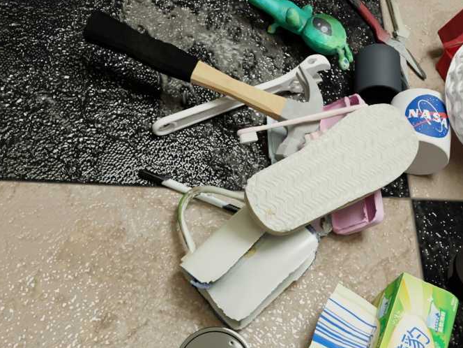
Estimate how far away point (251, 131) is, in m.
0.825
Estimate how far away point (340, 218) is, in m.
0.855
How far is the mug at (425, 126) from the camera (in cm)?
92.4
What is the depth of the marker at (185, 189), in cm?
83.6
